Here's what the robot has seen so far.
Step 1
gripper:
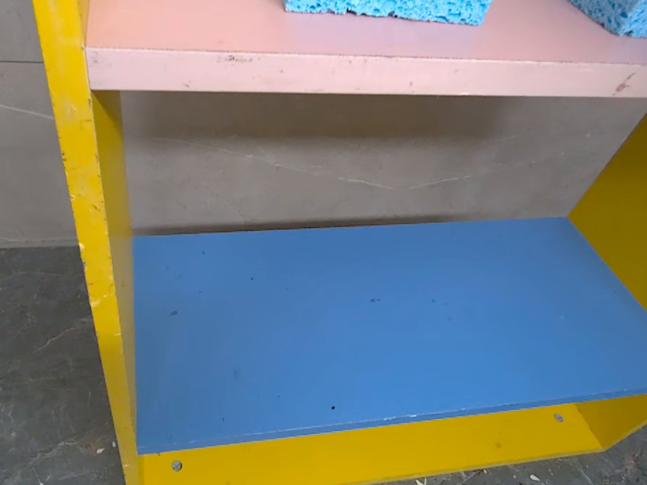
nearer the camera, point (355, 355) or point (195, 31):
point (195, 31)
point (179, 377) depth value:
35 cm
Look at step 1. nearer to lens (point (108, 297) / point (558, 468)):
point (108, 297)
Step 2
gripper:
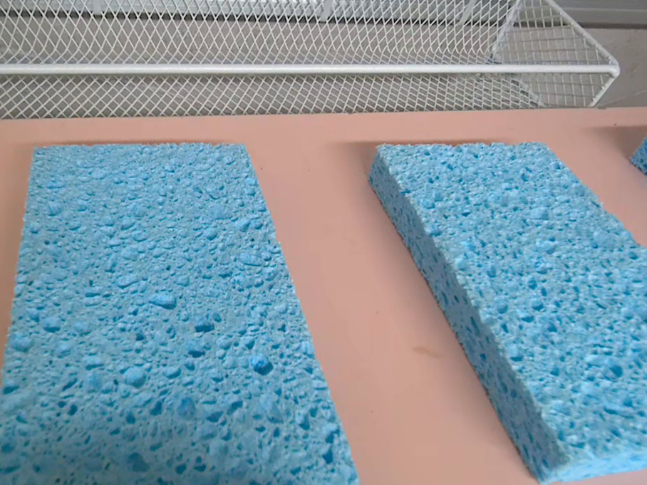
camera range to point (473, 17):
39 cm
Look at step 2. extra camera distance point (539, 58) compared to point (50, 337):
28 cm
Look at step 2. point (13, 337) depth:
10 cm
